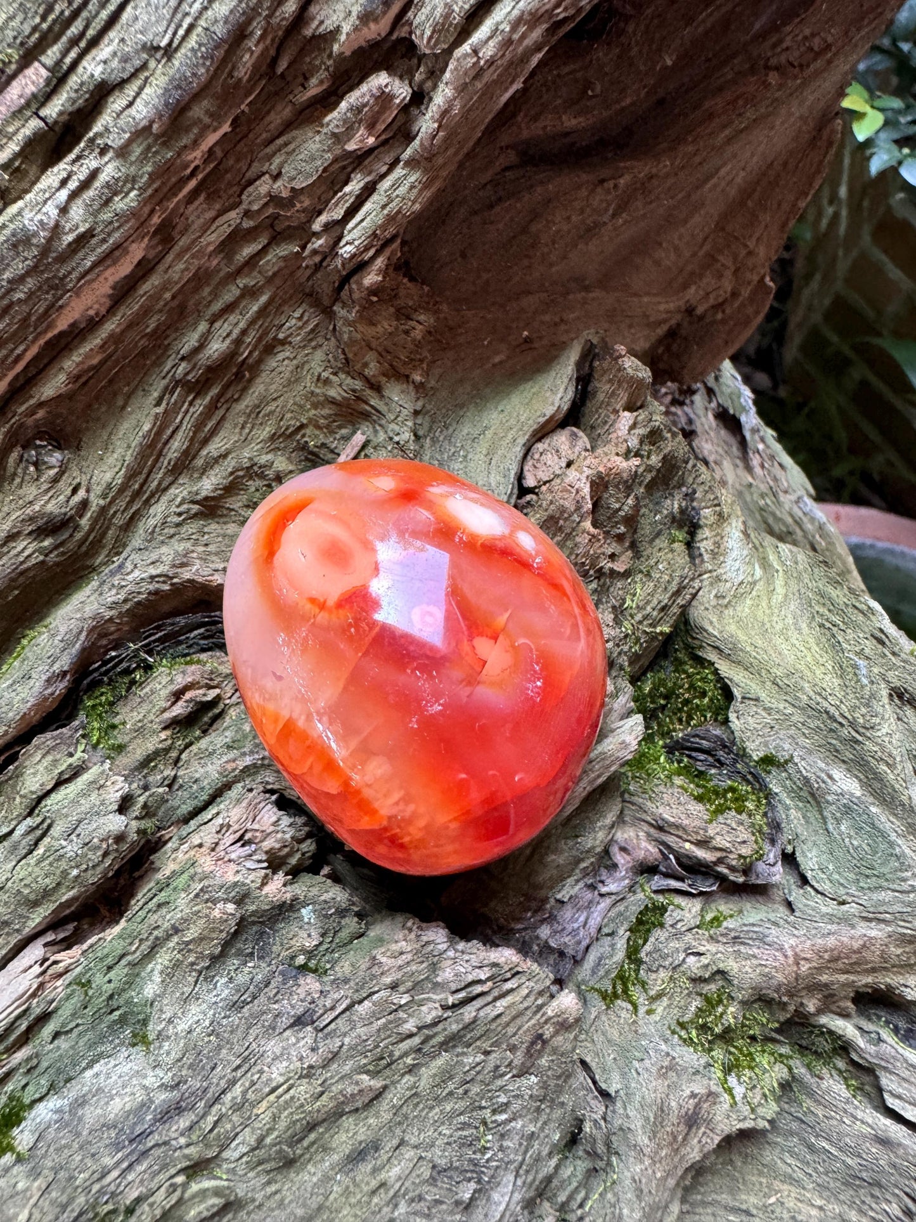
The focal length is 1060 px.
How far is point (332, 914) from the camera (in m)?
0.147
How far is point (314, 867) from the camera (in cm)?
15.4
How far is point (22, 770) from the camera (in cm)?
15.4
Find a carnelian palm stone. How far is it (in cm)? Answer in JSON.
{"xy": [416, 661], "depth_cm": 14.0}
